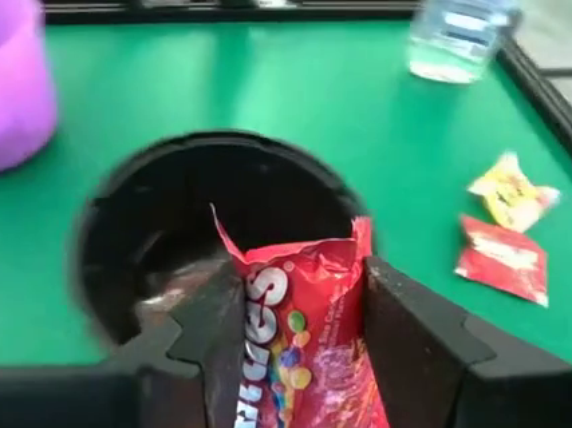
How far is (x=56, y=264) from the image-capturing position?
0.364 meters

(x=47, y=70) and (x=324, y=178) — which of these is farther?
(x=47, y=70)

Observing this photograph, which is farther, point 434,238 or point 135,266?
point 434,238

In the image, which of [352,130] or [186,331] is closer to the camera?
[186,331]

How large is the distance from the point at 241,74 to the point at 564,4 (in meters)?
2.824

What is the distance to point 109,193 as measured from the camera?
10.25 inches

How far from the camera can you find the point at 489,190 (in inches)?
17.89

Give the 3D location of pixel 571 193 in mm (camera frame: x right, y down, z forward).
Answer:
(311, -23, 493)

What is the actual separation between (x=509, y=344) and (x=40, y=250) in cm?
39.1

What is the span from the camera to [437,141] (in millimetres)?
517

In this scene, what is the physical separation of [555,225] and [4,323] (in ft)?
1.707

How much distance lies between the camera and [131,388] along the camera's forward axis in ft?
0.115

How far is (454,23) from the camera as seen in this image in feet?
1.756

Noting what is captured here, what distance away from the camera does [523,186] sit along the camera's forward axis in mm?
460

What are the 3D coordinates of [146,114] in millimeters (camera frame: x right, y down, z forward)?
(-158, -113, 483)

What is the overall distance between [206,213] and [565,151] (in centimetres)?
44.1

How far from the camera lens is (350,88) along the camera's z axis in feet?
1.816
